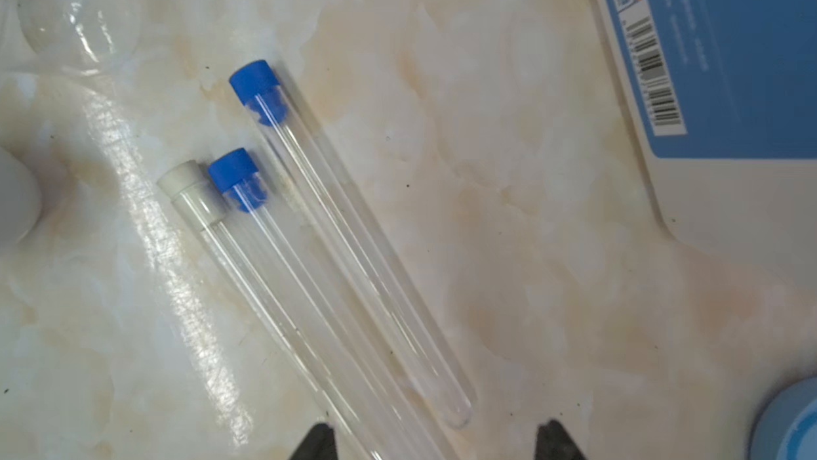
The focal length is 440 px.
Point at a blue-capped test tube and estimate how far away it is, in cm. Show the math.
Pixel: (352, 235)
Edges: (244, 66), (468, 419)
Apparent size = √((468 − 244)² + (419 − 66)²) = 418 px
True size ≈ 16.5 cm
Distance = focal length × true size ÷ apparent size = 440 × 16.5 ÷ 418 = 17.4 cm
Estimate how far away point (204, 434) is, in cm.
17.6
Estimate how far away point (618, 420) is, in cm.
20.9
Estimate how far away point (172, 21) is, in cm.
16.4
